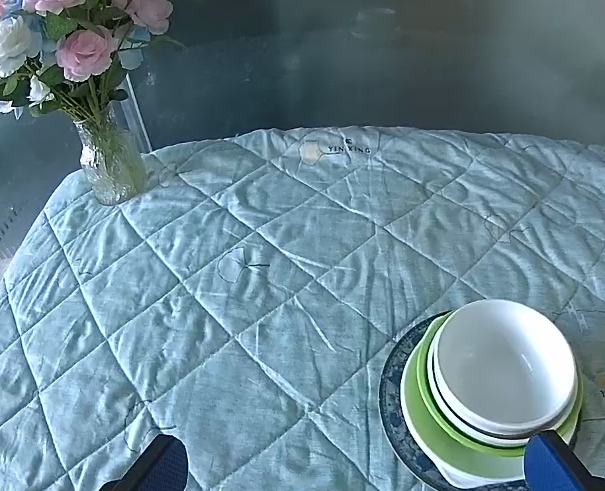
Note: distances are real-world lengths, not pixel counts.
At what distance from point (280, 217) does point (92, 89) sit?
1.032 feet

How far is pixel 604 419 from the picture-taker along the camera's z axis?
26.5cm

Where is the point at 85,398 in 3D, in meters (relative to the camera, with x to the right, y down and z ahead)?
(-0.223, 0.141, 0.347)

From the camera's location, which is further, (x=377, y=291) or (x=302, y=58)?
(x=302, y=58)

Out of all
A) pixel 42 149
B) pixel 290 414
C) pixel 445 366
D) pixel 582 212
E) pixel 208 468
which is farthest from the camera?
pixel 42 149

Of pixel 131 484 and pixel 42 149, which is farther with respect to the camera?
pixel 42 149

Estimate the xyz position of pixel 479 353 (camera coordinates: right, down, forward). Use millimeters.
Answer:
(121, 72, 254)

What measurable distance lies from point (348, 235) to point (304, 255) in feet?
0.186

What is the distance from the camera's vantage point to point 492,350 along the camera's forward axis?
255 mm

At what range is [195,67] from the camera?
72.4cm

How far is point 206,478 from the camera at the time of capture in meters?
0.284

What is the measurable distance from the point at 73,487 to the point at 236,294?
0.843 feet

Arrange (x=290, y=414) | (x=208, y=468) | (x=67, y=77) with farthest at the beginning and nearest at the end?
(x=67, y=77) > (x=290, y=414) > (x=208, y=468)

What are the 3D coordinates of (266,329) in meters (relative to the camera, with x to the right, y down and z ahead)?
(-0.035, 0.080, 0.385)

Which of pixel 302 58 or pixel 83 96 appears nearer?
pixel 83 96

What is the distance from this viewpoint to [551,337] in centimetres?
24.7

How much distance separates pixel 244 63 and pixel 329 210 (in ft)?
1.337

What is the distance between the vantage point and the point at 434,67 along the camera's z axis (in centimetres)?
68.4

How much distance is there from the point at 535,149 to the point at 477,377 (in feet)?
1.566

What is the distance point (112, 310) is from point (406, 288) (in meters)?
0.324

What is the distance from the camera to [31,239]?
0.555 meters

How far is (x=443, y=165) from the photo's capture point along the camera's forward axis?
0.545m

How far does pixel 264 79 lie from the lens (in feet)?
2.449
